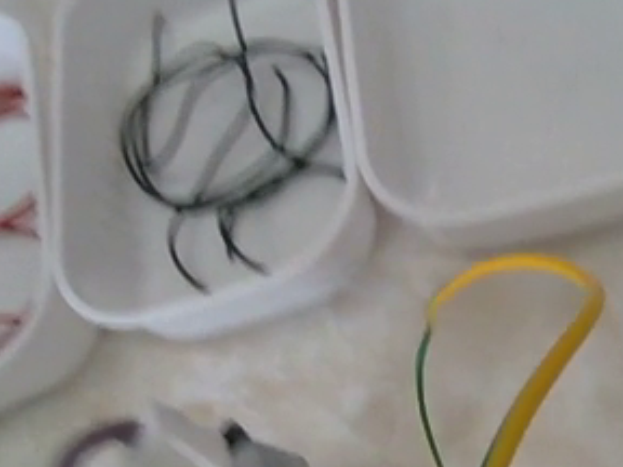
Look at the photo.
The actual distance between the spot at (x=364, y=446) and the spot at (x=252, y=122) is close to 8.2in.
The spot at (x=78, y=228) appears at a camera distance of 18.4in.
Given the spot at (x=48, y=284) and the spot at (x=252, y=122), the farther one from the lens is the spot at (x=252, y=122).
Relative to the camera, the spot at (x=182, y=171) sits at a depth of 20.4in.
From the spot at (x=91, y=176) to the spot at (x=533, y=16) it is 10.4in.
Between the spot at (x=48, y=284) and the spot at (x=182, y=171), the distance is 4.4in.
